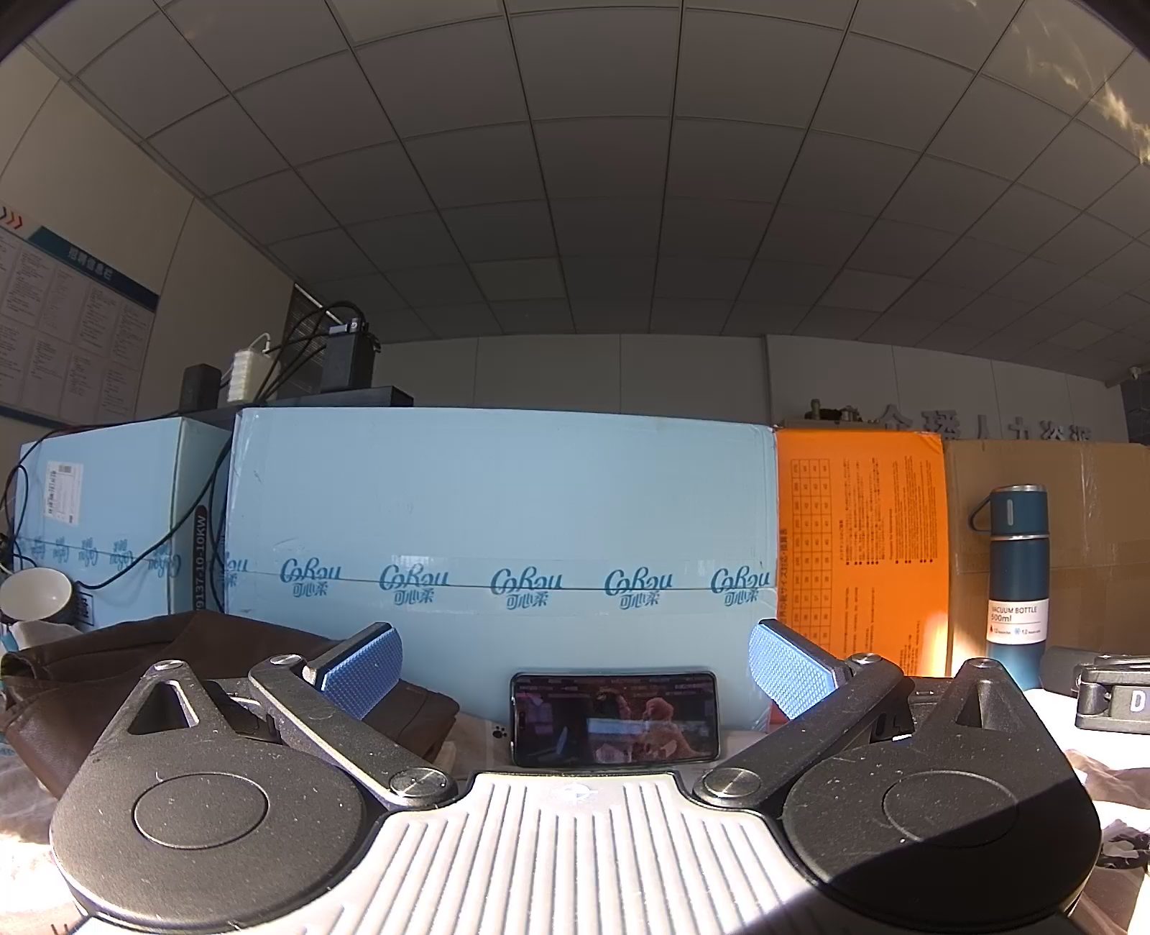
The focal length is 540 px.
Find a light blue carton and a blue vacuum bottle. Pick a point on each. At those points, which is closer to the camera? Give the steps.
Light blue carton: at (512, 540), depth ≈ 40.2 cm
Blue vacuum bottle: at (1020, 521), depth ≈ 35.7 cm
Comparison: 35.7 < 40.2
Closer: blue vacuum bottle
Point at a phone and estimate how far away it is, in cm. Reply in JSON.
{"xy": [652, 718], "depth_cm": 37.8}
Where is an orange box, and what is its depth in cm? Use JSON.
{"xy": [860, 498], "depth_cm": 46.4}
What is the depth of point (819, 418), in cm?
373.9
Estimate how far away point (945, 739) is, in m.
0.063
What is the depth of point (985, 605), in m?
0.409
